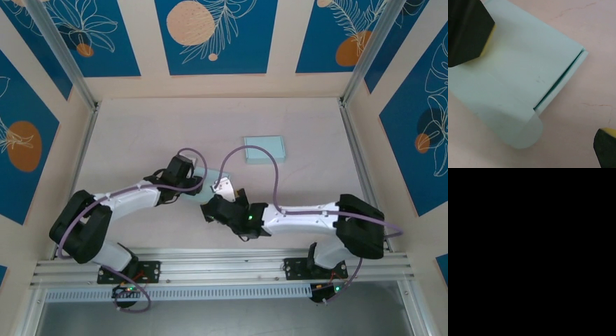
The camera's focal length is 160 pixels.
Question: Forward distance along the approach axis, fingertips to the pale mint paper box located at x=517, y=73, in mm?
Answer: 90

